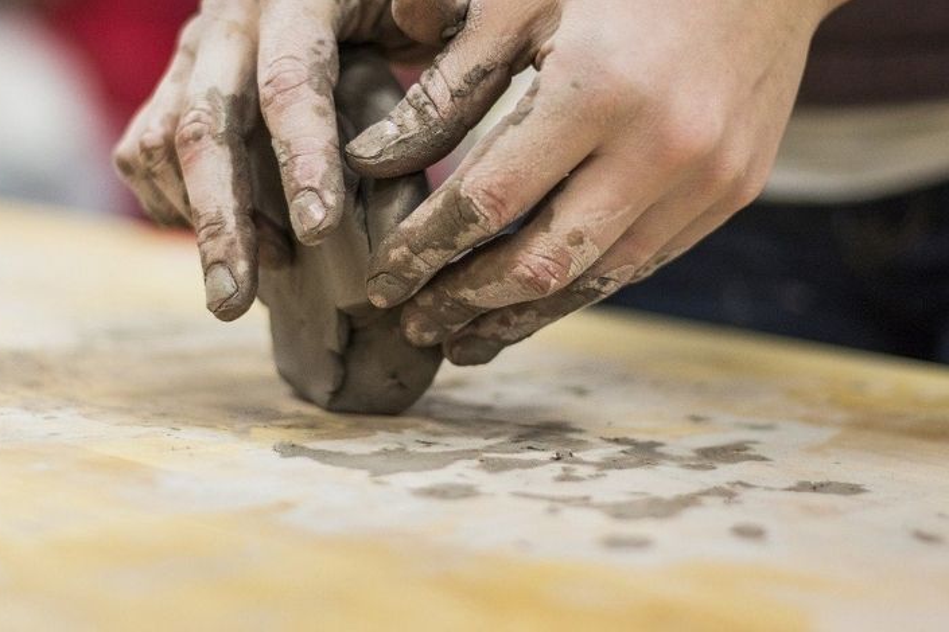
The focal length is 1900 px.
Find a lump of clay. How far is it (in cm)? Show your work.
Position in the image: (335, 273)
Endpoints: (343, 53), (343, 410)
Size in the image = 410 - 53 = 357 px
Physical size ≈ 10.5 cm
Distance = focal length * physical size / size in the image = 1900 * 10.5 / 357 = 55.9 cm
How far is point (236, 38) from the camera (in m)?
0.563
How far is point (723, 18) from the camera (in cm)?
49.8
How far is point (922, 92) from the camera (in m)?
0.675
